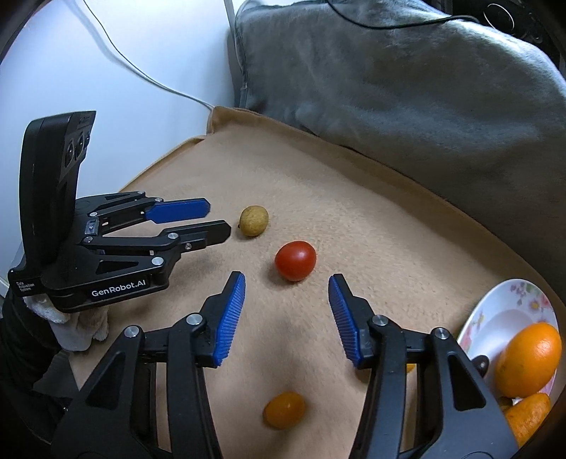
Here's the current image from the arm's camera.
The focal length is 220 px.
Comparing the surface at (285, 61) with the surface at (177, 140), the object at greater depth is the surface at (177, 140).
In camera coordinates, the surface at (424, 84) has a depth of 4.8 inches.
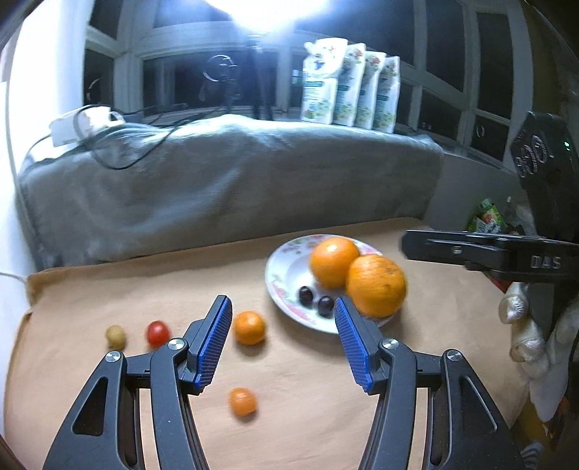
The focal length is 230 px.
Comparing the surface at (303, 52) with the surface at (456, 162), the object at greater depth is the surface at (303, 52).
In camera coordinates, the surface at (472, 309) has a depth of 10.2 inches.
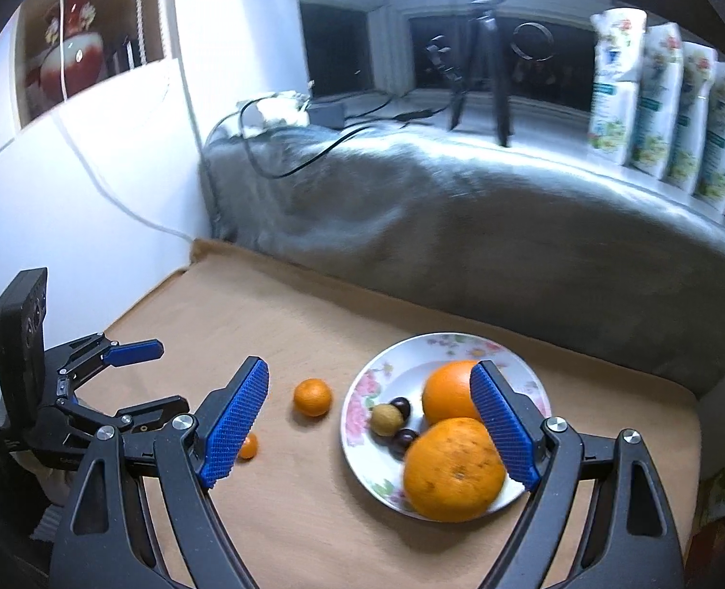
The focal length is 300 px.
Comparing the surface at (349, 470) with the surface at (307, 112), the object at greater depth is the surface at (307, 112).
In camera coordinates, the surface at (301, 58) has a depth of 20.0 inches.
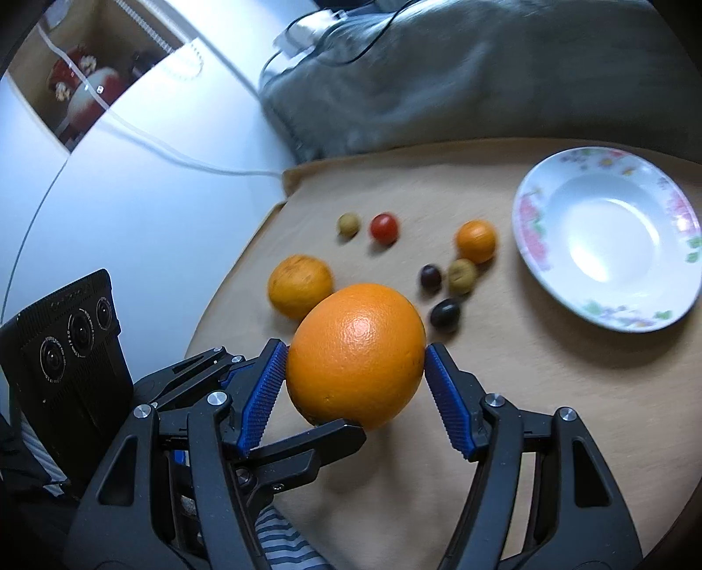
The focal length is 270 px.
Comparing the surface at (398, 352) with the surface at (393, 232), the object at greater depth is the surface at (393, 232).
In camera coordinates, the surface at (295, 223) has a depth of 16.7 inches.
